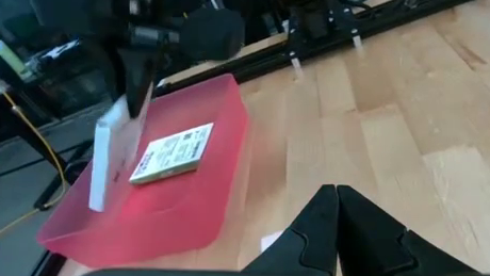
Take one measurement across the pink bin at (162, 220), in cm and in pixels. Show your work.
True size ≈ 26.4 cm
Edges: (87, 266), (244, 109)
Size in pixels = sqrt((244 - 87)^2 + (266 - 109)^2) = 222 px
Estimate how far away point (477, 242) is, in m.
0.25
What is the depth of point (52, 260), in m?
0.41
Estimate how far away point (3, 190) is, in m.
2.86
